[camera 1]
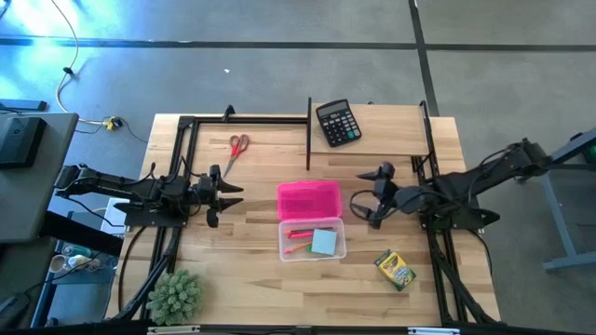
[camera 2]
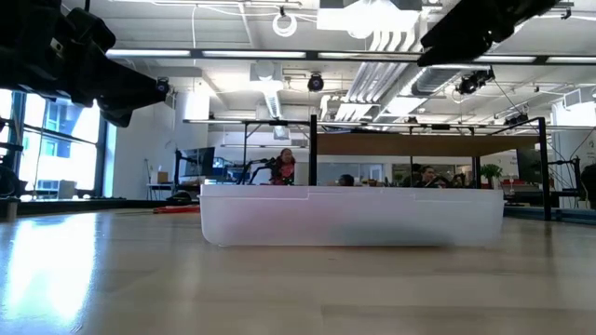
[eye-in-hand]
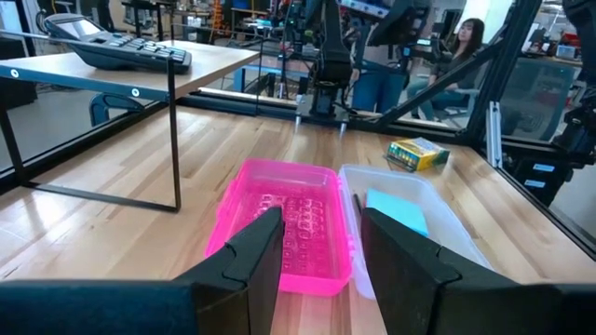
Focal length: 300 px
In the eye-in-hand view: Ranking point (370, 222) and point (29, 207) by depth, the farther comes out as point (29, 207).
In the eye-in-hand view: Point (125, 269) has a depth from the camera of 27.7 cm.
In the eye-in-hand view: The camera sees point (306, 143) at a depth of 60.0 cm.
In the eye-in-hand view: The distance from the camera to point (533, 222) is 43.7 cm.
